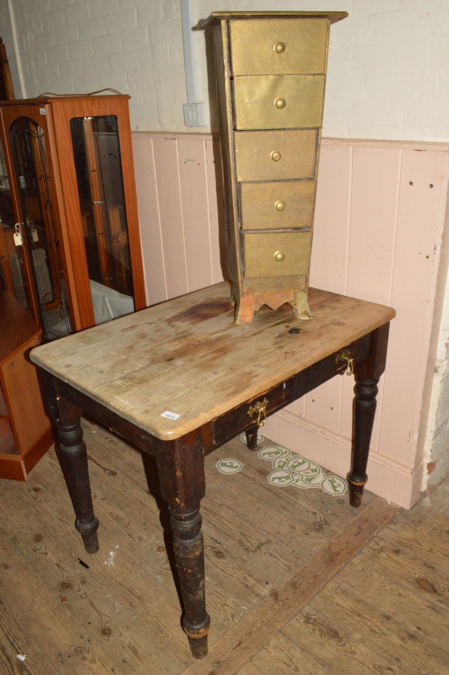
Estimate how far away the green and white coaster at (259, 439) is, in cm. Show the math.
Opposite edges: (240, 438), (264, 438)
Physical span ~ 11.4 cm
Span in the image = 264 - 240 = 24 px
Focal length ~ 540 px
Depth = focal length * physical span / span in the image = 540 * 11.4 / 24 = 256.5 cm
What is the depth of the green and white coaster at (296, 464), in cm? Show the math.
Opposite edges: (286, 463), (310, 463)
Physical span ~ 10.1 cm
Span in the image = 310 - 286 = 24 px
Depth = focal length * physical span / span in the image = 540 * 10.1 / 24 = 227.2 cm
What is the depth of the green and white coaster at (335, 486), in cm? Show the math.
Opposite edges: (320, 486), (346, 486)
Physical span ~ 10.4 cm
Span in the image = 346 - 320 = 26 px
Depth = focal length * physical span / span in the image = 540 * 10.4 / 26 = 216.0 cm
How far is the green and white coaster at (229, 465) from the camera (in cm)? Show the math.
Opposite edges: (217, 468), (242, 464)
Physical span ~ 11.0 cm
Span in the image = sqrt((242 - 217)**2 + (468 - 464)**2) = 25 px
Depth = focal length * physical span / span in the image = 540 * 11.0 / 25 = 237.6 cm
